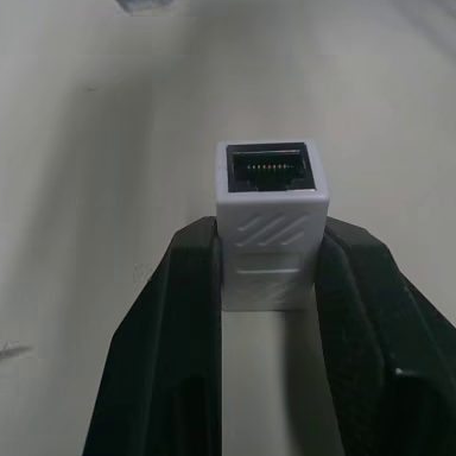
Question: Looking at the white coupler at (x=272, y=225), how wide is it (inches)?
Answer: It measures about 0.8 in.

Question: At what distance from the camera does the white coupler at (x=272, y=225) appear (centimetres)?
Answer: The white coupler at (x=272, y=225) sits about 8.5 cm away.

